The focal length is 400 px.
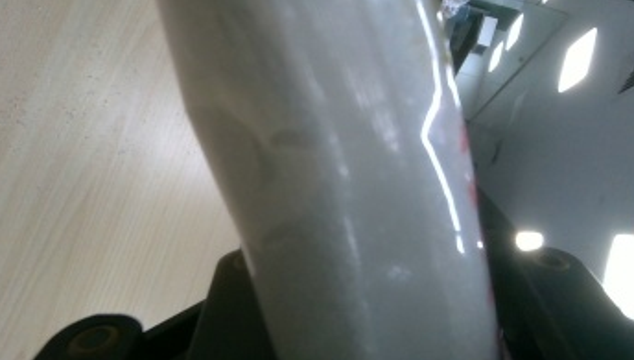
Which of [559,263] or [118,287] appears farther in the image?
[118,287]

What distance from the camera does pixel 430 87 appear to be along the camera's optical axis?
0.060m

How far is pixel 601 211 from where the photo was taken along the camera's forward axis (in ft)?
7.583

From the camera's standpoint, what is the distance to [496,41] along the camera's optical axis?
3.026 m

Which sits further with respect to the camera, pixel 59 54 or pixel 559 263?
pixel 59 54

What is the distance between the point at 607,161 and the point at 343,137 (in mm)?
2873

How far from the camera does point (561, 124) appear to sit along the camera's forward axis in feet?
8.712

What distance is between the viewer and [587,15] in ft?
8.573

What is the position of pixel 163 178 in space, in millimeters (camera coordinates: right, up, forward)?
(-124, 2, 331)

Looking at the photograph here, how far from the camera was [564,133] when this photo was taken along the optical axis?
2618mm

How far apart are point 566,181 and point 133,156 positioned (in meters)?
2.895

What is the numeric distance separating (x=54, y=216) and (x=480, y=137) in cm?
333.5

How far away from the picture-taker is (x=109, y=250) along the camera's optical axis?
29.1cm

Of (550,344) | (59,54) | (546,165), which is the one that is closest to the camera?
(550,344)

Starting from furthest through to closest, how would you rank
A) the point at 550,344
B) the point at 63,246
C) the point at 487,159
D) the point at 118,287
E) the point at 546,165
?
the point at 487,159 > the point at 546,165 > the point at 118,287 > the point at 63,246 > the point at 550,344

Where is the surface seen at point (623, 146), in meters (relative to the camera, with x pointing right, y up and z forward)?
(1.811, 0.196, 2.248)

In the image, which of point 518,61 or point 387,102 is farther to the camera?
point 518,61

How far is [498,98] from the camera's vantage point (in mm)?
3086

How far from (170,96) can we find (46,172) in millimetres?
110

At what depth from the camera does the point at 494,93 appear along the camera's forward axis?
310.2cm

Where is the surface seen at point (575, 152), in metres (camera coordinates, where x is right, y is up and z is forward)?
(1.703, 0.182, 2.527)

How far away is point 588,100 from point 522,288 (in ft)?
10.001

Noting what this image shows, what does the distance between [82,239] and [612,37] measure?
3.118m
